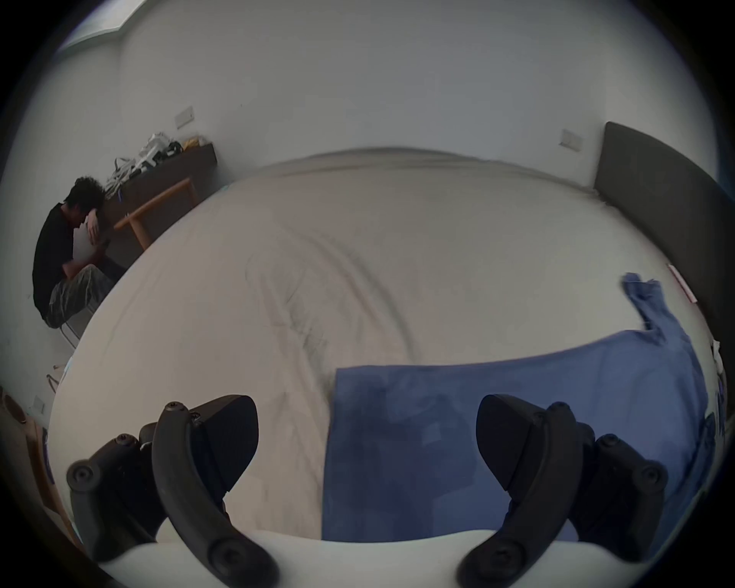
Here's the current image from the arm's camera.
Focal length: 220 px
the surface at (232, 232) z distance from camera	37 cm.
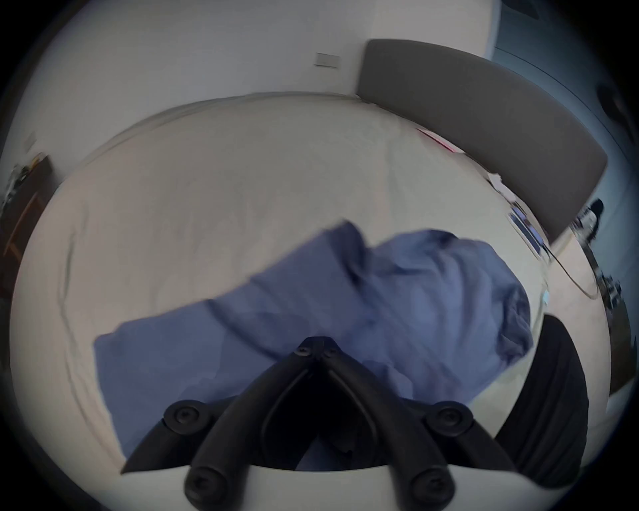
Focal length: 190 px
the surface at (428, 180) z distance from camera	33 cm.
